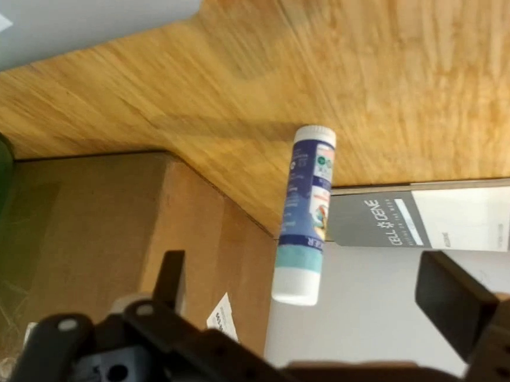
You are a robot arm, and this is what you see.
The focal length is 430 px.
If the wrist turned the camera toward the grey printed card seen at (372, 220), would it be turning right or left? right
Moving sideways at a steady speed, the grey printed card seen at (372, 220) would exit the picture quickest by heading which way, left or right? right
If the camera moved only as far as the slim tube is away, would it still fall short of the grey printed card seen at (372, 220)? yes
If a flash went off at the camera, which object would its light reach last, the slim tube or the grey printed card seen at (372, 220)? the grey printed card
